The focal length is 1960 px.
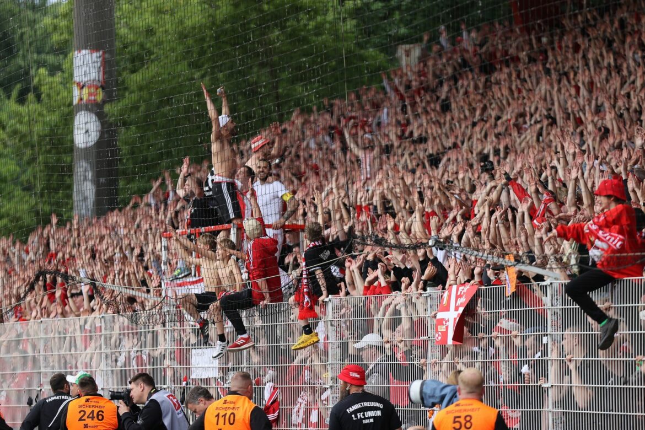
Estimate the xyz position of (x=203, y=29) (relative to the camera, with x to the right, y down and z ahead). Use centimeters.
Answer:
(-206, -321, 3394)

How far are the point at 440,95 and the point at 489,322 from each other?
13775 mm

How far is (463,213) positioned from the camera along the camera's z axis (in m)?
23.0

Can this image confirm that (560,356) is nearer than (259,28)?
Yes

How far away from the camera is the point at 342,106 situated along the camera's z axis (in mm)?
32437

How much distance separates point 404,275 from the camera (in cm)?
2172

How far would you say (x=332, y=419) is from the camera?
53.9 ft

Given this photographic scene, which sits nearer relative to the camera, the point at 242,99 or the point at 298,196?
the point at 298,196

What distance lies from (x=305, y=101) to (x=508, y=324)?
17.4m

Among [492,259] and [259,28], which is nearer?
[492,259]

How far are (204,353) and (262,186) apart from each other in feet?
13.5

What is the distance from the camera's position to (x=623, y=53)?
26687mm

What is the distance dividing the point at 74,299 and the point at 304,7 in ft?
22.8

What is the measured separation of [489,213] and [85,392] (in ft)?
18.2

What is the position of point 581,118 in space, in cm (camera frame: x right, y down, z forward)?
(343, -127, 2592)

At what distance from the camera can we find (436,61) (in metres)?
32.5

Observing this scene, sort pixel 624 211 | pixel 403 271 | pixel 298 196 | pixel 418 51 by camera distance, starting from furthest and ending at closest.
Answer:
pixel 418 51
pixel 298 196
pixel 403 271
pixel 624 211

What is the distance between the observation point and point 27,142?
3916 centimetres

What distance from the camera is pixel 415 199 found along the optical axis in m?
24.5

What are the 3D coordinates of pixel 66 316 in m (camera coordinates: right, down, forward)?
(-4.14, 1.65, 31.81)

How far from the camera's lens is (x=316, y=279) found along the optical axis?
2214 centimetres

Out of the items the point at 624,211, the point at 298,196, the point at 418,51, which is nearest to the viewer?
the point at 624,211

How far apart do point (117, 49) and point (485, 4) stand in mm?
6745
